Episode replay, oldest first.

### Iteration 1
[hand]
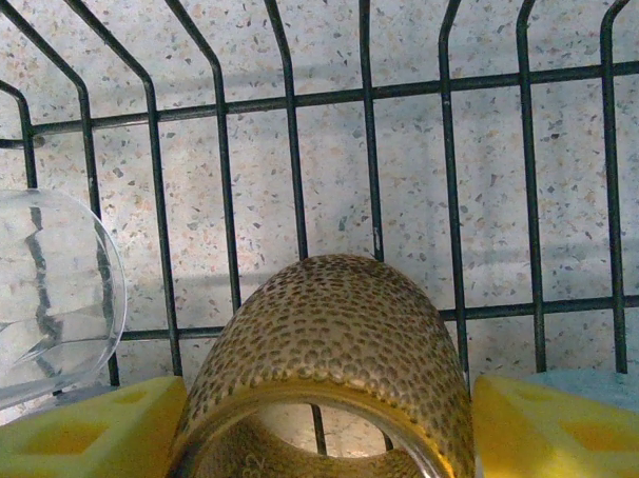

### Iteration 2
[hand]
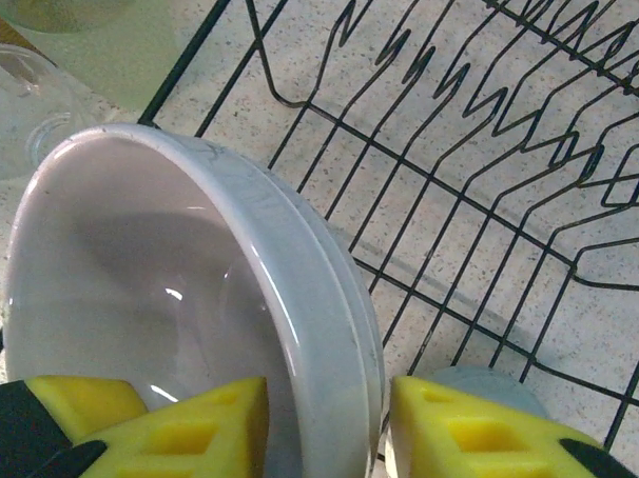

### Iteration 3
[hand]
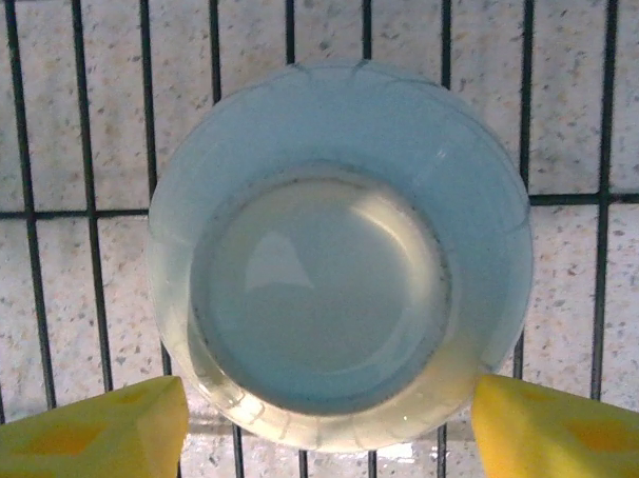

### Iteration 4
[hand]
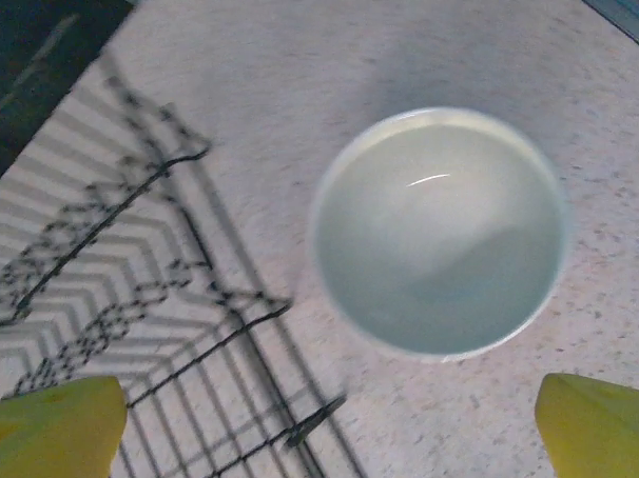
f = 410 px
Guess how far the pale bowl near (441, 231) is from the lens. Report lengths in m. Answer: 0.27 meters.
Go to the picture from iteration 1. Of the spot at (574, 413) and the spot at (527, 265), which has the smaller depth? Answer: The spot at (574, 413).
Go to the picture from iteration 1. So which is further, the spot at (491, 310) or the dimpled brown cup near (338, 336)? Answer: The spot at (491, 310).
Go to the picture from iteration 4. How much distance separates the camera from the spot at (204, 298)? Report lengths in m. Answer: 0.34 meters.
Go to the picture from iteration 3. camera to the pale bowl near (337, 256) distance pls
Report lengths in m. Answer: 0.08 meters.
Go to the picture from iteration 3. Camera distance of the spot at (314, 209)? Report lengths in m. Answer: 0.08 meters.
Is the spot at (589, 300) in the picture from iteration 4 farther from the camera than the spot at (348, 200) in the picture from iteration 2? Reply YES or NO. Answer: NO.
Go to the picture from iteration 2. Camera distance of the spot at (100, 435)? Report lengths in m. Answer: 0.07 meters.
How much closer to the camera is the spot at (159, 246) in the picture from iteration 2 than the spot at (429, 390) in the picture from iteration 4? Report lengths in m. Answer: 0.11 meters.
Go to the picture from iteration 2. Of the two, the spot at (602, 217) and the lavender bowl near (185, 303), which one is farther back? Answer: The spot at (602, 217).
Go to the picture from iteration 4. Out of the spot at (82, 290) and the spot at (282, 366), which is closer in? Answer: The spot at (282, 366).
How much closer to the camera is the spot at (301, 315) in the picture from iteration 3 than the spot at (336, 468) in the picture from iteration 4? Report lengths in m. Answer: 0.20 meters.
